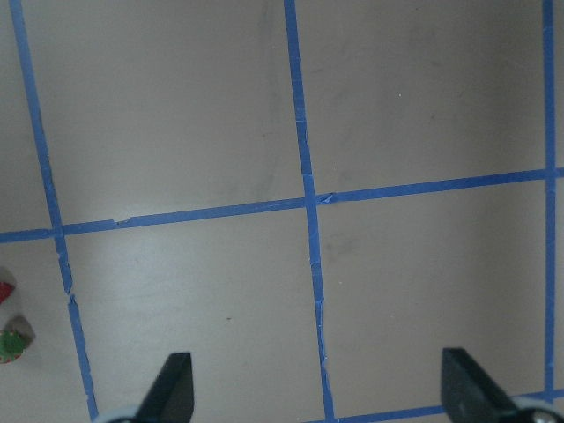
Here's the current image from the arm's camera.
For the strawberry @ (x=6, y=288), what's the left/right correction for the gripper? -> 28.1 cm to the left to line up with the strawberry @ (x=6, y=288).
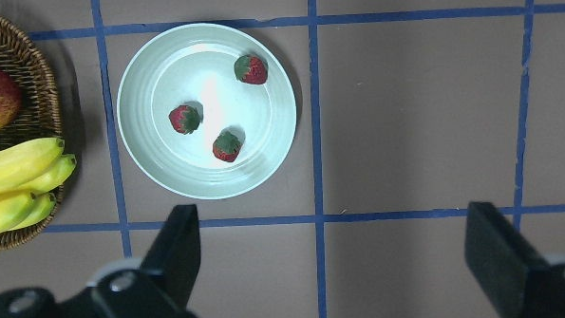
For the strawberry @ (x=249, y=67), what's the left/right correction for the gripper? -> 7.2 cm to the left to line up with the strawberry @ (x=249, y=67).
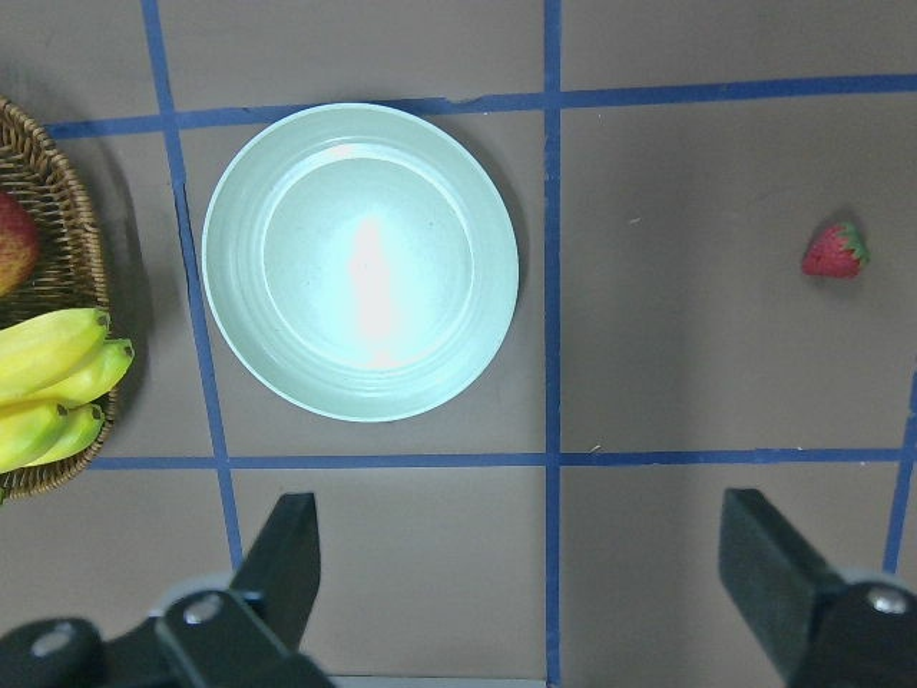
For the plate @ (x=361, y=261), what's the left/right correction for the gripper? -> 8.7 cm to the left to line up with the plate @ (x=361, y=261).
